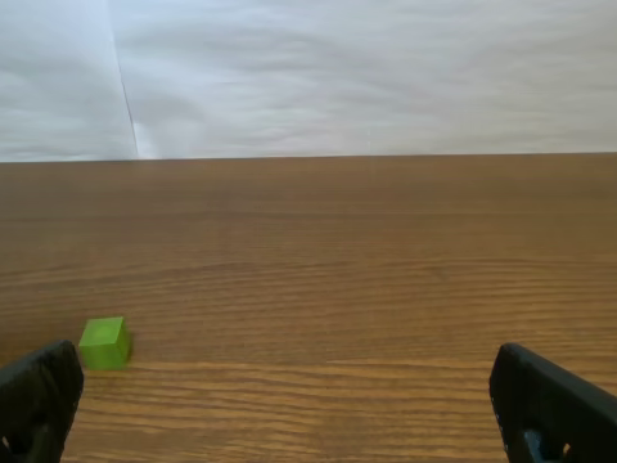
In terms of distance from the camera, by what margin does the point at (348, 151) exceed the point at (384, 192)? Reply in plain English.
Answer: My estimate is 3.8 in.
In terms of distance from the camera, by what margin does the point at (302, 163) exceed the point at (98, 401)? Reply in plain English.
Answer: My estimate is 13.4 in.
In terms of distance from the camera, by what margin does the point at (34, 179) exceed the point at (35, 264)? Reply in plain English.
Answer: My estimate is 6.6 in.
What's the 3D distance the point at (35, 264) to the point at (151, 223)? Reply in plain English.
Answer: Close to 4.9 in.
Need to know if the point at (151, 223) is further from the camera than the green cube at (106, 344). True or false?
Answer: True
